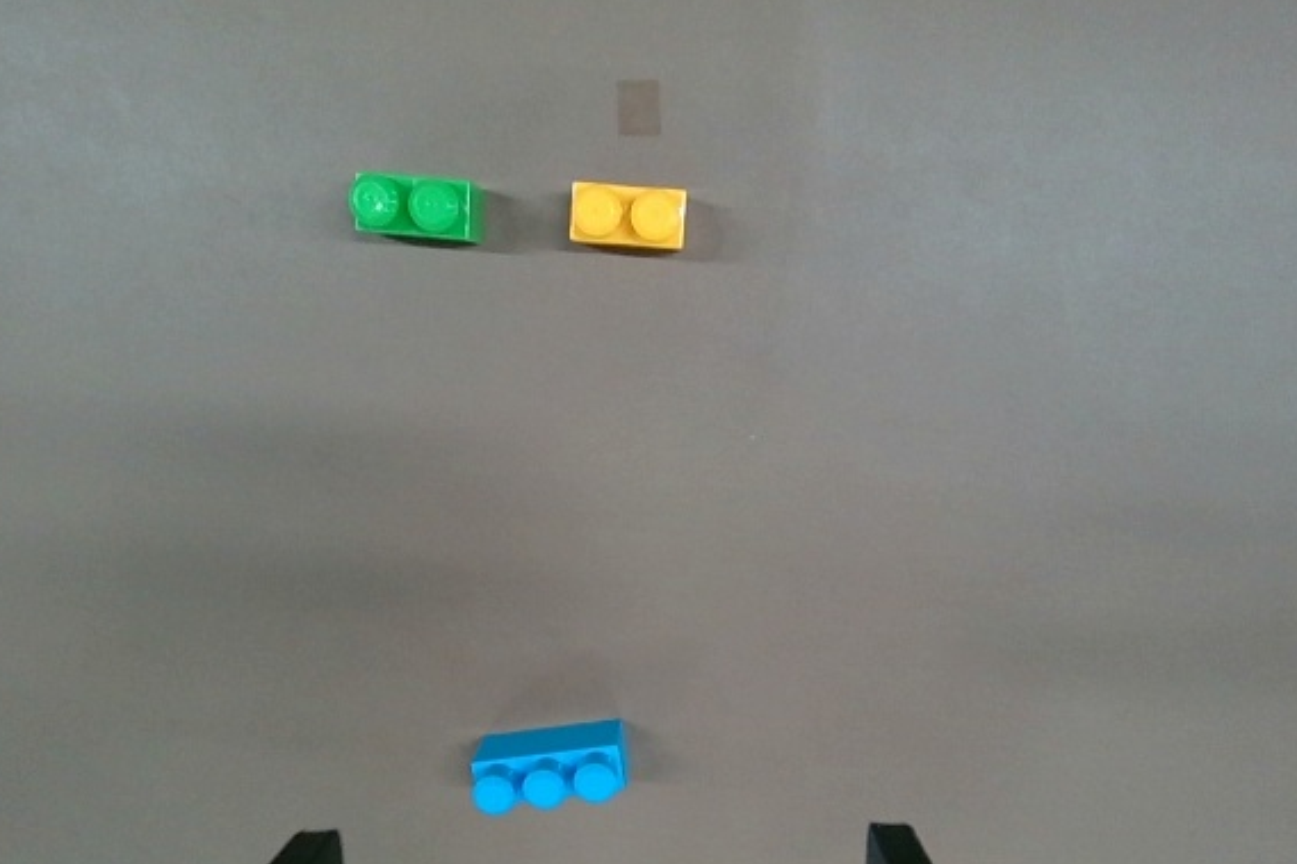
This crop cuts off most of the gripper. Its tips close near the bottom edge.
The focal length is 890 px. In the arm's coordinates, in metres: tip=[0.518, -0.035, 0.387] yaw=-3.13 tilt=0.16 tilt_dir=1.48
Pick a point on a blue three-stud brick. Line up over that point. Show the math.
Blue three-stud brick: pixel (548, 767)
Going straight down, the gripper lands at: (659, 455)
Error right in the picture ≈ -0.071 m
Error up in the picture ≈ -0.185 m
Picture right, in the arm's axes = (cos(yaw), sin(yaw)) = (cos(-3.13), sin(-3.13)) = (-1.000, -0.012)
Picture up, in the arm's axes = (-sin(yaw), cos(yaw)) = (0.012, -1.000)
Move = error right × picture right + error up × picture up = -0.071 × (-1.000, -0.012) + (-0.185) × (0.012, -1.000) = (0.069, 0.186) m
Goal = tip + move = (0.518, -0.035) + (0.069, 0.186) = (0.587, 0.151) m
Distance to move = √(0.069² + 0.186²) = 0.198 m
Lined up before the move (within 0.02 m)? 0.198 ≥ 0.02, so no
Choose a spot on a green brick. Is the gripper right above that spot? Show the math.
Green brick: pixel (418, 206)
Going straight down, the gripper lands at: (659, 455)
Error right in the picture ≈ -0.121 m
Error up in the picture ≈ 0.145 m
Picture right, in the arm's axes = (cos(yaw), sin(yaw)) = (cos(-3.13), sin(-3.13)) = (-1.000, -0.012)
Picture up, in the arm's axes = (-sin(yaw), cos(yaw)) = (0.012, -1.000)
Move = error right × picture right + error up × picture up = -0.121 × (-1.000, -0.012) + 0.145 × (0.012, -1.000) = (0.123, -0.144) m
Goal = tip + move = (0.518, -0.035) + (0.123, -0.144) = (0.641, -0.179) m
Distance to move = √(0.123² + (-0.144)²) = 0.189 m
Lined up (within 0.02 m)? 0.189 ≥ 0.02, so no
